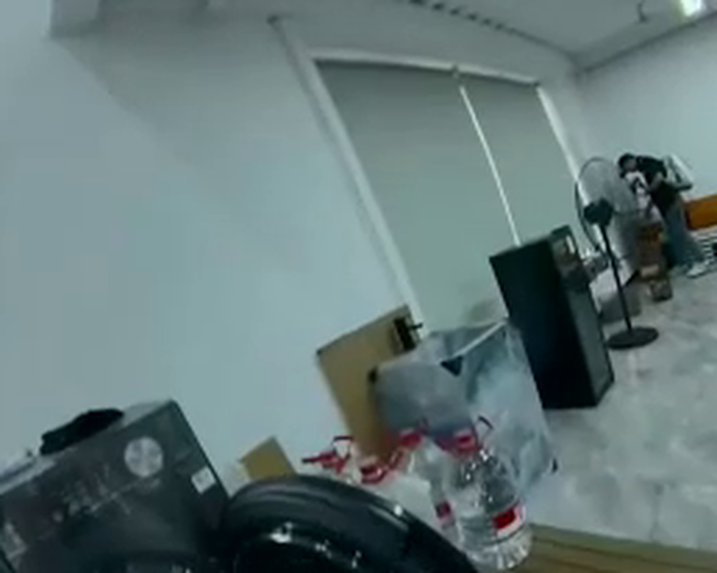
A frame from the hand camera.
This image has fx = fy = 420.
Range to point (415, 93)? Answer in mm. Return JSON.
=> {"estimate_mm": 3057}
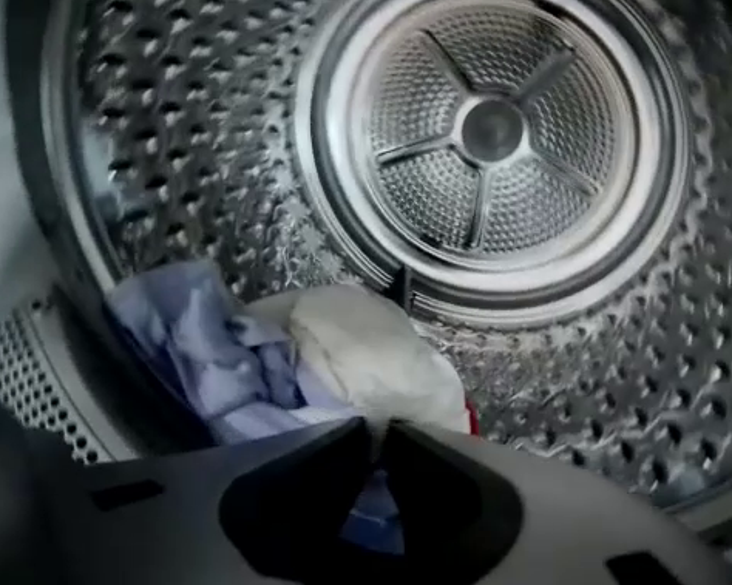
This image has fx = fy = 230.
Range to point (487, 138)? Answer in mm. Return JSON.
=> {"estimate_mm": 284}
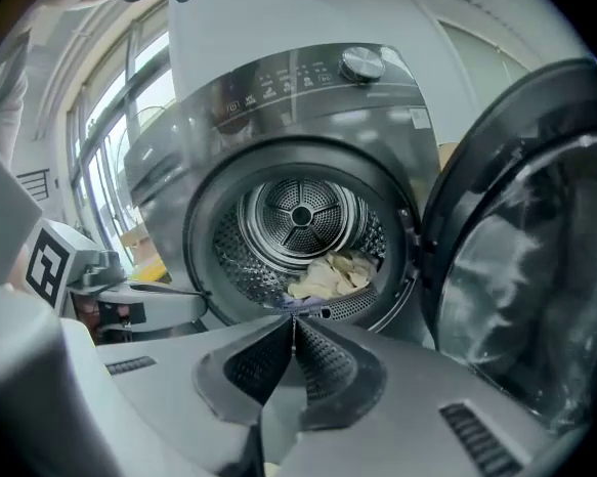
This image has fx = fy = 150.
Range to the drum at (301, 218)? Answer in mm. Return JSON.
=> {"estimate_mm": 729}
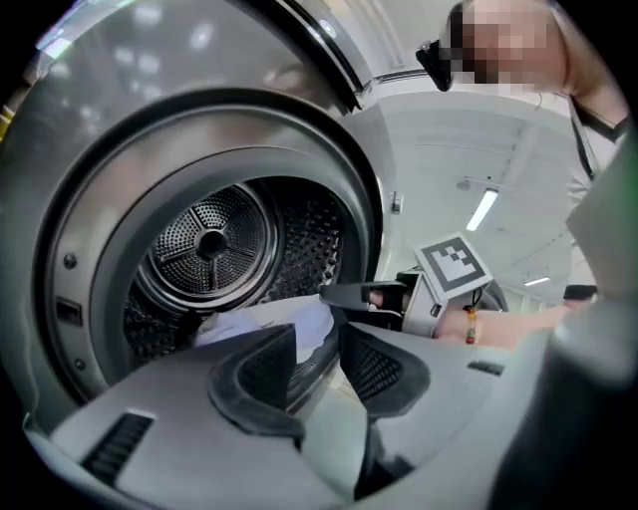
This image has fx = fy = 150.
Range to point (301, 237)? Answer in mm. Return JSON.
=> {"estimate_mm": 599}
